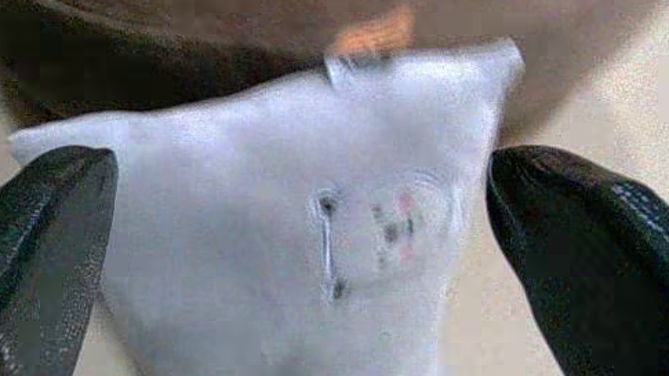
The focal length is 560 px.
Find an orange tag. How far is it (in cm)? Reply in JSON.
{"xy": [388, 33], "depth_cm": 35.3}
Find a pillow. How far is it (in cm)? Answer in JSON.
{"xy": [293, 211], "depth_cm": 30.7}
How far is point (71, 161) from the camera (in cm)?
8.8
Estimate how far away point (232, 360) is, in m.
0.35
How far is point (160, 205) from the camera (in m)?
0.32
